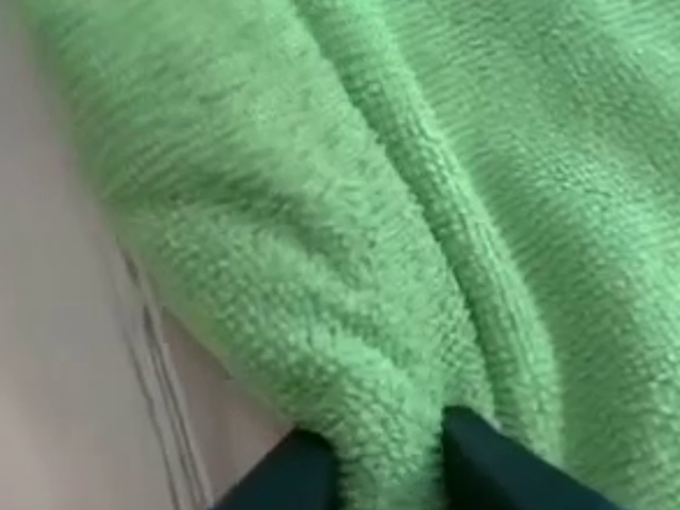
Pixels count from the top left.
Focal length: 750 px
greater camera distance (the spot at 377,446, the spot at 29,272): the spot at 29,272
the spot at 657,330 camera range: 10.8cm
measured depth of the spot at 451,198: 11.7cm
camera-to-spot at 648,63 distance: 12.8cm
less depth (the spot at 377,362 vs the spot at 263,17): the spot at 377,362
